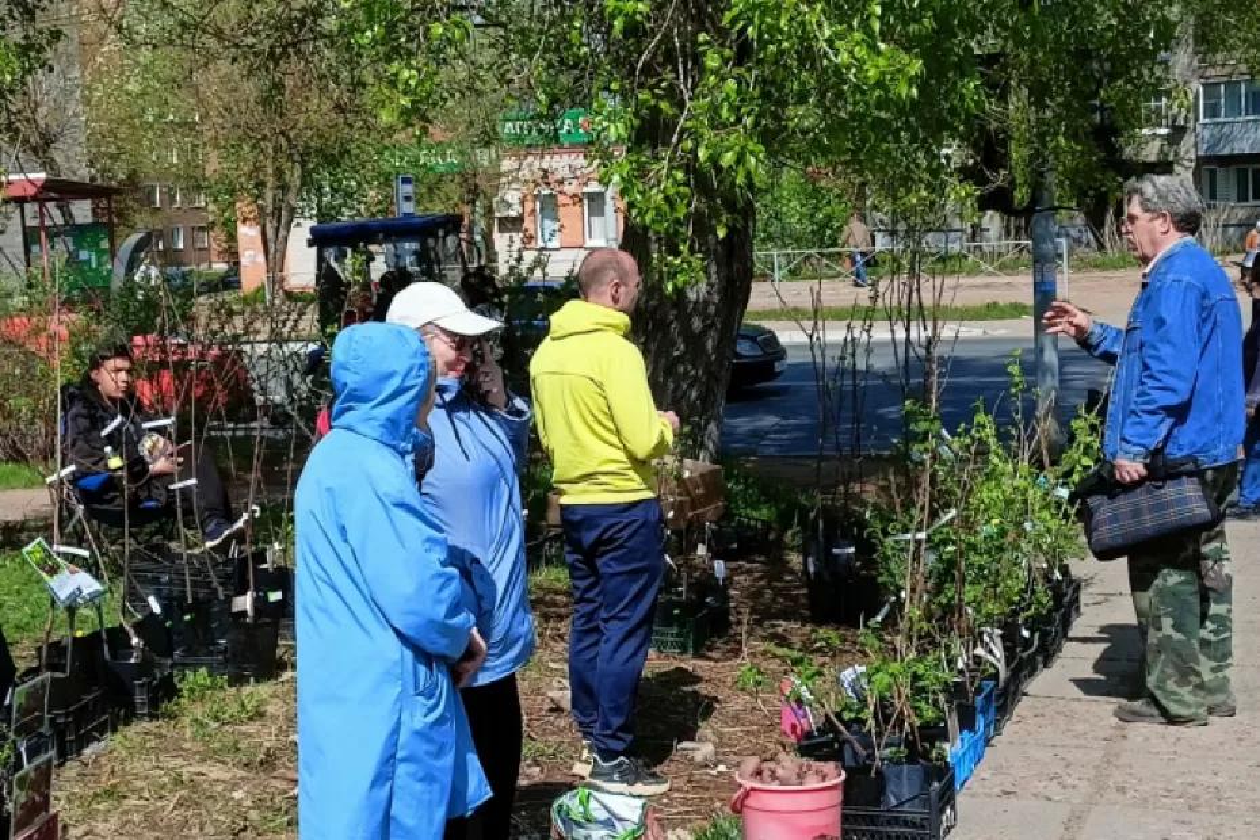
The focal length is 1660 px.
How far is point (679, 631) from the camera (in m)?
7.227
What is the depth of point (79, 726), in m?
6.004
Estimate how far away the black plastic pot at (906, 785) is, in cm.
473.4
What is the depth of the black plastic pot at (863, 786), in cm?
472.3
